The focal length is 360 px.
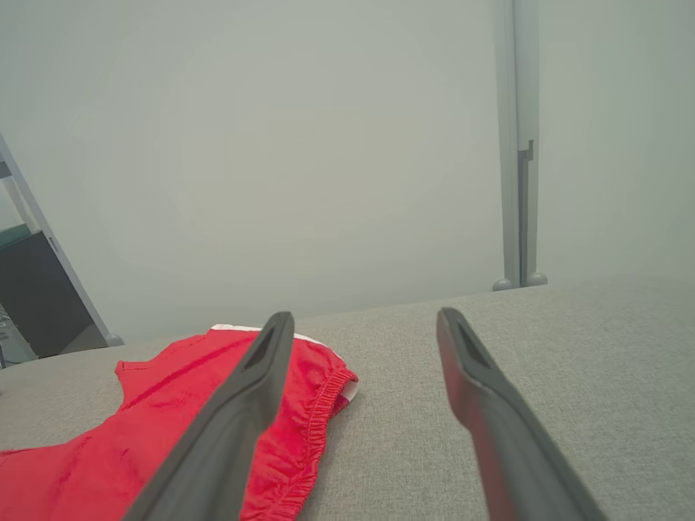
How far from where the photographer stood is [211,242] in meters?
0.71

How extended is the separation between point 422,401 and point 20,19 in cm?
82.4

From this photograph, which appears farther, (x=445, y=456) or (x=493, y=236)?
(x=493, y=236)

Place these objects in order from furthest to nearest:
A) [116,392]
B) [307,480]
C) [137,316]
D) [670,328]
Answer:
[137,316]
[116,392]
[670,328]
[307,480]

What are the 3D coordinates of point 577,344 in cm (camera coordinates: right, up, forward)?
(21.5, -7.8, 32.2)

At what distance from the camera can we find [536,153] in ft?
1.95

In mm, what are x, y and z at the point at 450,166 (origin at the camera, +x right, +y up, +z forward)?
(183, 168, 620)

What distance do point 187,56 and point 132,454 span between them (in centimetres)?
57.2

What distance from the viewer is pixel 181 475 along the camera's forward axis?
0.06 metres

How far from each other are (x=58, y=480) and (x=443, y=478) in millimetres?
297

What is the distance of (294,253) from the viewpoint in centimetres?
71.0

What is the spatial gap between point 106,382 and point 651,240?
2.919 feet

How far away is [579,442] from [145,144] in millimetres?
733

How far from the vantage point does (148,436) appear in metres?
0.29

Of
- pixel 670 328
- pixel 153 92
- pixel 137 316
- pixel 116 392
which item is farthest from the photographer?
pixel 137 316

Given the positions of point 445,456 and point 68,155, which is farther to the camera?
point 68,155

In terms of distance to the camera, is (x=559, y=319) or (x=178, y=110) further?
(x=178, y=110)

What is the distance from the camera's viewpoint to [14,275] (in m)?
1.02

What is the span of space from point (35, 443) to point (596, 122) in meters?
0.85

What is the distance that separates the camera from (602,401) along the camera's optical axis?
258 mm

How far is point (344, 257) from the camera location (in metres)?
0.70

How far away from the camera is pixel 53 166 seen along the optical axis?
0.66 meters

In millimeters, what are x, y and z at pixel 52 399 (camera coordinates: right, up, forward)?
(-352, -167, 424)
